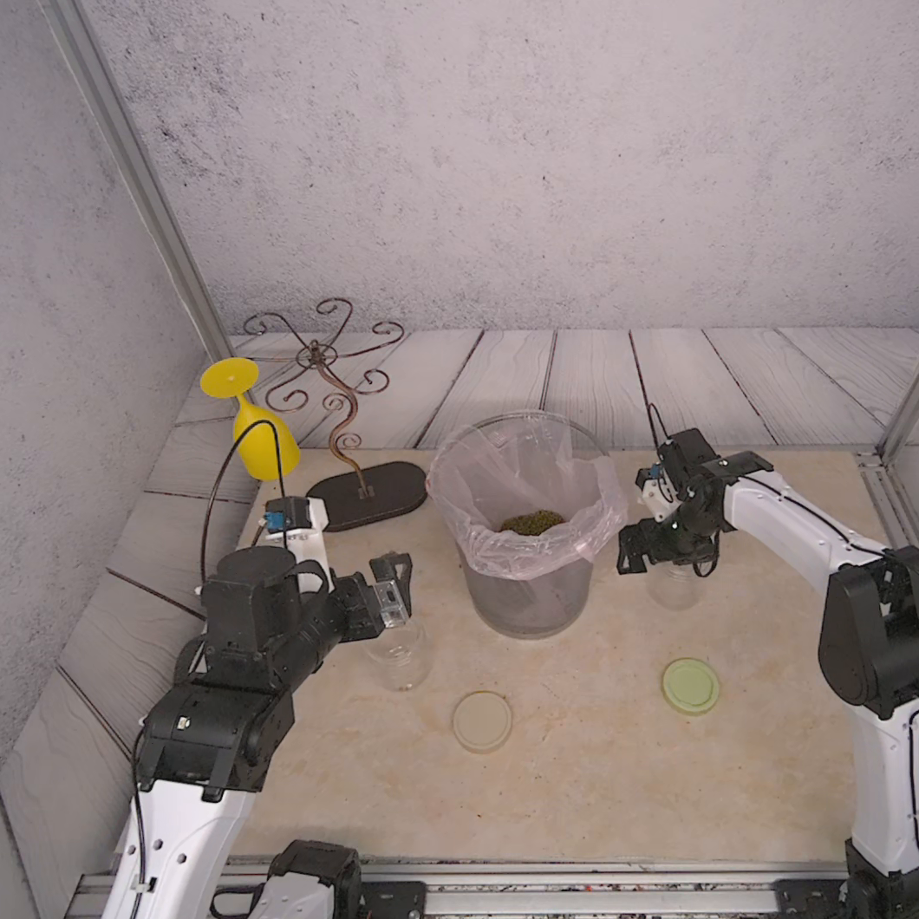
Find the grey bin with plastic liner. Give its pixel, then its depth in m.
(490, 468), 0.932 m
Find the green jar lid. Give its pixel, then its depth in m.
(688, 683), 0.926 m
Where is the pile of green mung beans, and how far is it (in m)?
(541, 519), 1.028 m
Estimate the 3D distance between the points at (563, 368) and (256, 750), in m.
0.832
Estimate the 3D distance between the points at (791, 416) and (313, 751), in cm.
98.0
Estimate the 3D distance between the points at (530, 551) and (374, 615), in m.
0.216
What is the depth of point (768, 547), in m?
0.683
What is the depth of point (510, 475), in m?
0.960
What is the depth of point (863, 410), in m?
1.215
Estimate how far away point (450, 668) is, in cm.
95.6
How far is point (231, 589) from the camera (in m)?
0.466
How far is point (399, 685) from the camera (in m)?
0.934
